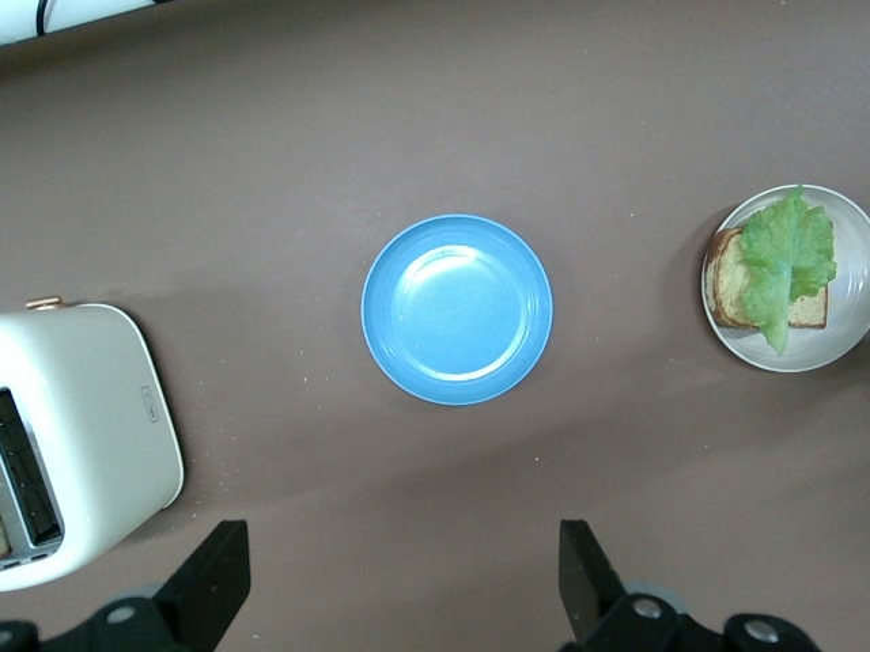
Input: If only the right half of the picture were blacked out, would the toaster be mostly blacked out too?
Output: no
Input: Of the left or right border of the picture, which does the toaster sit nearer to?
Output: left
